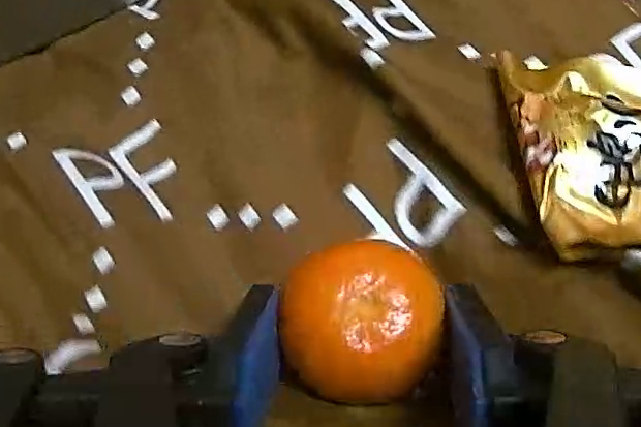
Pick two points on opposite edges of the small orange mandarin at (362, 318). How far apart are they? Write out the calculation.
Actual size ≈ 3.4 cm
Edge pixels: (362, 239), (362, 405)
Apparent size = 405 - 239 = 166 px
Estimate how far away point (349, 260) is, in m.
0.151
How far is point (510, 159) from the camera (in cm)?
18.1
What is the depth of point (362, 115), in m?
0.194
